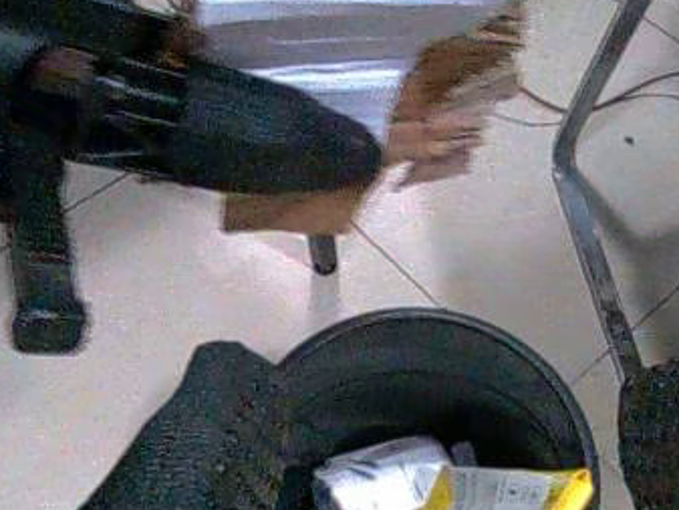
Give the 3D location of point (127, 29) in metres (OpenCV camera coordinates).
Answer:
(-0.042, -0.045, 0.172)

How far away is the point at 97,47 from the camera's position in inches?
6.68

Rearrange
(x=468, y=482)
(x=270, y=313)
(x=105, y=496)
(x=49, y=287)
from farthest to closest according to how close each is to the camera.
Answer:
(x=270, y=313) → (x=468, y=482) → (x=49, y=287) → (x=105, y=496)

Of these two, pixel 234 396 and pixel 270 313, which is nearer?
pixel 234 396

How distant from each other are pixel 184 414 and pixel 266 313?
2.607 feet

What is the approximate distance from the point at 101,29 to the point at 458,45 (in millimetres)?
77

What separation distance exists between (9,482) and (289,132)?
0.715 m

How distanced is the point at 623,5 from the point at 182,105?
64.8 centimetres

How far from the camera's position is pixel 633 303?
33.74 inches

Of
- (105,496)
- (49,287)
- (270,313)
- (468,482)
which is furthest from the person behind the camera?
(270,313)

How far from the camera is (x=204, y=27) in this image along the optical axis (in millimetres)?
168

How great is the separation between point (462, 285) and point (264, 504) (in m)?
0.802

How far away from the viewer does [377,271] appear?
895mm

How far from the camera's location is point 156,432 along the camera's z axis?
0.262 feet

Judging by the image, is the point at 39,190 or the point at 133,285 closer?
the point at 39,190

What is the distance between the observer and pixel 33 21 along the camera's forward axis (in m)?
0.163

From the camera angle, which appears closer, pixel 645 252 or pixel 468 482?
pixel 468 482

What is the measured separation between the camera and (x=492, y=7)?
175mm

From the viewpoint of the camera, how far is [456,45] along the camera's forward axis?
7.42 inches

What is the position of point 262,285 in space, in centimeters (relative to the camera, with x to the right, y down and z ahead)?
(-8.2, 3.4, 89.3)

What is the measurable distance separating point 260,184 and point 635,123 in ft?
2.911

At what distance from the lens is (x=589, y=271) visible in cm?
87.5

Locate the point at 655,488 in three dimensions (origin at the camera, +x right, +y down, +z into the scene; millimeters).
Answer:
(37, 27, 91)
